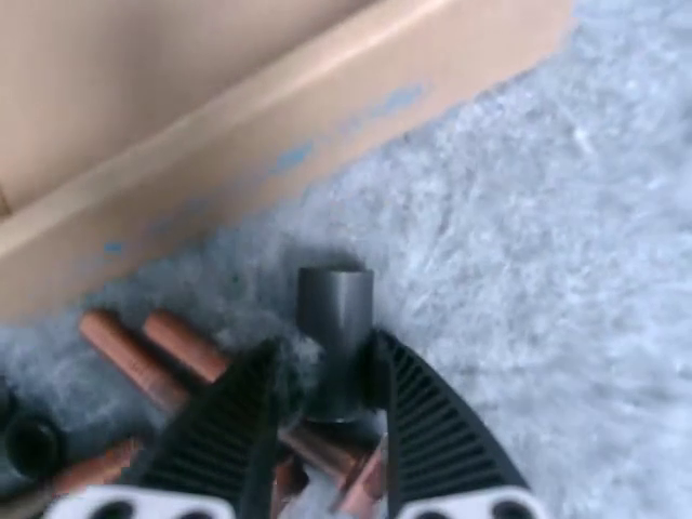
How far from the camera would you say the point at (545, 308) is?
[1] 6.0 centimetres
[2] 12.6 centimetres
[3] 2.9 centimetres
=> 2
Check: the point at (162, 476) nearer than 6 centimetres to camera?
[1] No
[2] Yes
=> 1
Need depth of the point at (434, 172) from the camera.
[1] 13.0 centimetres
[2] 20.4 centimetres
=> 1
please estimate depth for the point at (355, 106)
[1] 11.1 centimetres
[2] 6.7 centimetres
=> 1
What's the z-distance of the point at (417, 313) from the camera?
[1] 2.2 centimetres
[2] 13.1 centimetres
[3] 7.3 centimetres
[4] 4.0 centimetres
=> 2
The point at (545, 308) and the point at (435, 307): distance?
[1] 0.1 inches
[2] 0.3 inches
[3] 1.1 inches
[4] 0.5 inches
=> 3
